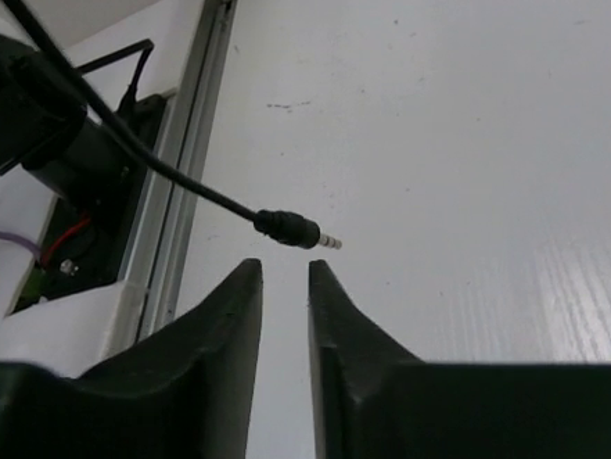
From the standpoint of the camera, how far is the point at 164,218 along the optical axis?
16.20 inches

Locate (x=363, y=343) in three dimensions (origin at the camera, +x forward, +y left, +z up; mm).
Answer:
(88, -9, -18)

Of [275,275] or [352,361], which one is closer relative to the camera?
[352,361]

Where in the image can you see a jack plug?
(297,230)

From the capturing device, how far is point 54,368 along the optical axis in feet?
1.169

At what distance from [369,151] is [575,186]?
0.405 ft

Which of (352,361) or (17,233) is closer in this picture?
(352,361)

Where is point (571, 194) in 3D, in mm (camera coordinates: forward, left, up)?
(260, -128, 17)

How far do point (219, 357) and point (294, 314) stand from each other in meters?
0.217

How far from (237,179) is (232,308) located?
28.8 centimetres

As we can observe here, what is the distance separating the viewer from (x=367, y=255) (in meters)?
0.296

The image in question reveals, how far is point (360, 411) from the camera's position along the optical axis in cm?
4.0

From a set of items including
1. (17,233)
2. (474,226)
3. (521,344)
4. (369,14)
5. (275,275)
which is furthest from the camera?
(17,233)

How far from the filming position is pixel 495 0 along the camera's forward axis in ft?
1.195

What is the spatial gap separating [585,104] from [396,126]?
0.353 feet

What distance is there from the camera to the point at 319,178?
349 mm

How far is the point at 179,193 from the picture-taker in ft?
1.372

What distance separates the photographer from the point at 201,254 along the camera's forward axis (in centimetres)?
36.0
